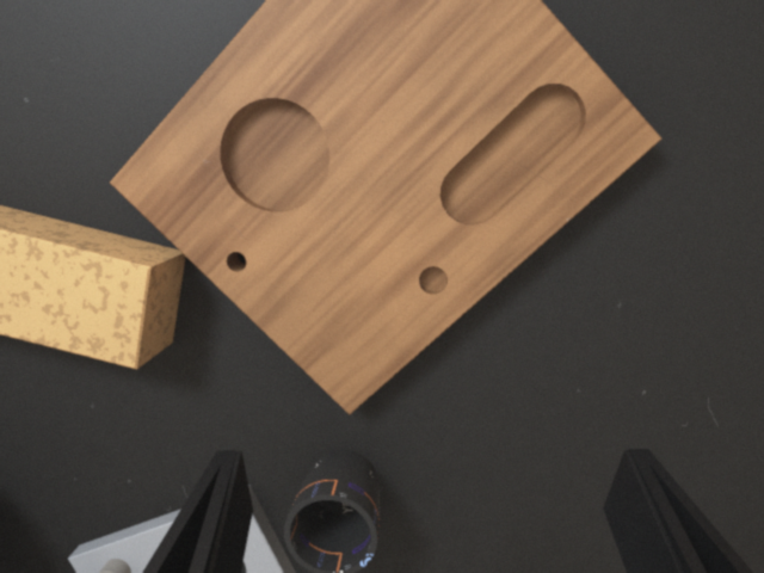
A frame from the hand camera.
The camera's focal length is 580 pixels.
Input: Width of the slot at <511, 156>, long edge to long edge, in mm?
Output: ~24 mm
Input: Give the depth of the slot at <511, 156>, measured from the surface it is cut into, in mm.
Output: ~7 mm
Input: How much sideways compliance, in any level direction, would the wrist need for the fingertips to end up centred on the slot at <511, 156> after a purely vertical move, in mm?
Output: ~61 mm
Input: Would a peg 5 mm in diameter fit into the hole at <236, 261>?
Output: Yep
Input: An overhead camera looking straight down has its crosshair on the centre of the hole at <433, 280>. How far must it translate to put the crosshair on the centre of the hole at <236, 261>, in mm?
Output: ~77 mm
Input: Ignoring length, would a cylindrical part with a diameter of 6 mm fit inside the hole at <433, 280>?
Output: Yep
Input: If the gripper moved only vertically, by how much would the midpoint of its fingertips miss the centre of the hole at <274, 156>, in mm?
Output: ~80 mm
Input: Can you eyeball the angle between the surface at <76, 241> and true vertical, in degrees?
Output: ~1 degree
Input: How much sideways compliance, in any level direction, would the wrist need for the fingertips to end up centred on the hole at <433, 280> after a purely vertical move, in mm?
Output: ~7 mm
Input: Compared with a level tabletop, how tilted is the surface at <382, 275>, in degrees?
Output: ~0 degrees
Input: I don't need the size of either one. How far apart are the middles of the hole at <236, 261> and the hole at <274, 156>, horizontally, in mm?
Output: ~44 mm
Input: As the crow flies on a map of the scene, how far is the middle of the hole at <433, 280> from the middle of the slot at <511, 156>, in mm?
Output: ~54 mm
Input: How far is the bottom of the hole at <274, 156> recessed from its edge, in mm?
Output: ~7 mm
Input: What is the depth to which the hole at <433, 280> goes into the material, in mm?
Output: ~5 mm
